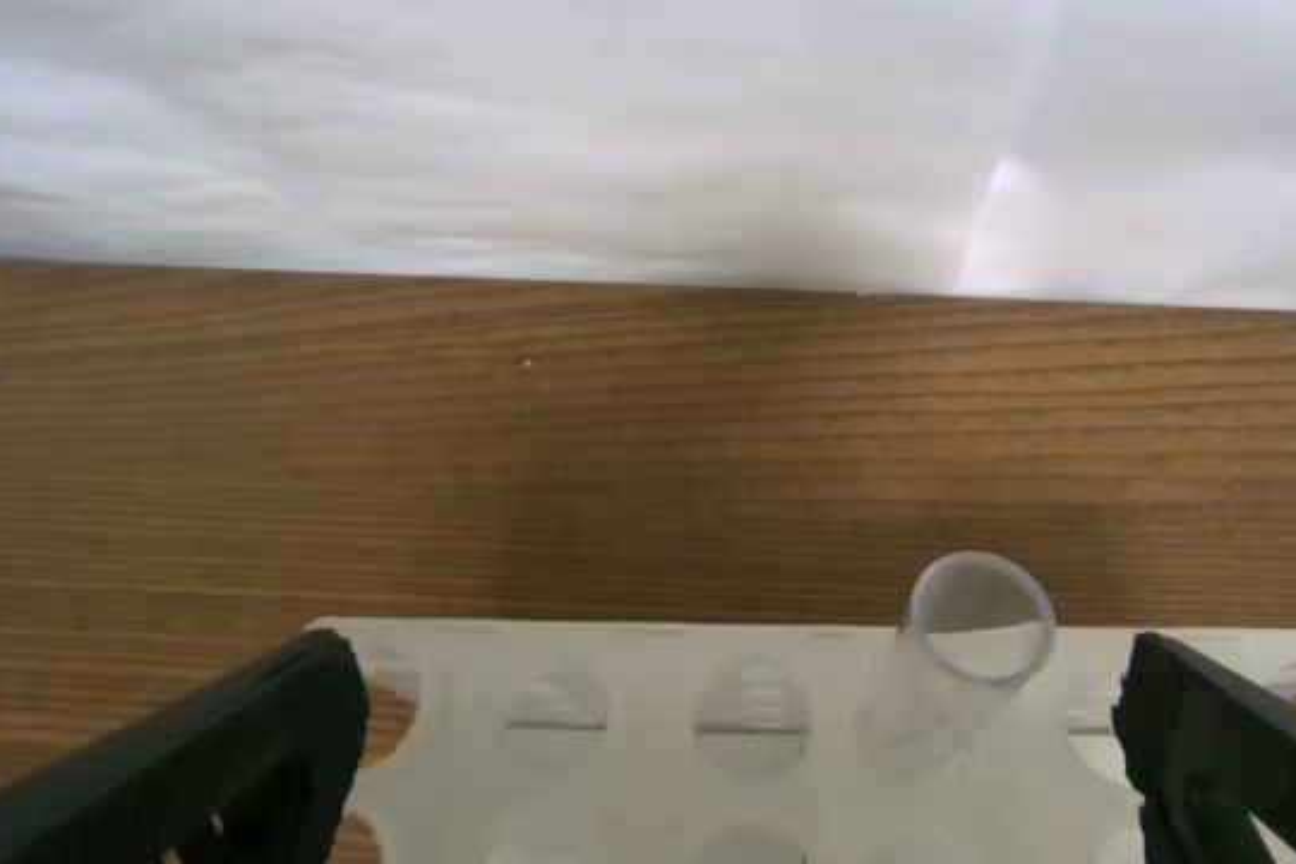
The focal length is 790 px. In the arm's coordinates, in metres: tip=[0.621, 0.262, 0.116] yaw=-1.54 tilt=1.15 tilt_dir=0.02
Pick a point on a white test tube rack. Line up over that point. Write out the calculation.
White test tube rack: at (766, 745)
Going straight down, the gripper lands at: (754, 726)
Offset right in the picture ≈ 0.002 m
Offset up in the picture ≈ -0.003 m
Picture right, in the arm's axes = (cos(yaw), sin(yaw)) = (cos(-1.54), sin(-1.54)) = (0.031, -1.000)
Picture up, in the arm's axes = (-sin(yaw), cos(yaw)) = (1.000, 0.031)
Move = offset right · picture right + offset up · picture up = 0.002 · (0.031, -1.000) + (-0.003) · (1.000, 0.031) = (-0.003, -0.002) m
Target = tip + move = (0.621, 0.262) + (-0.003, -0.002) = (0.618, 0.260) m
Distance to move = √((-0.003)² + (-0.002)²) = 0.004 m
Lined up already (within 0.02 m)? 0.004 < 0.02, so yes
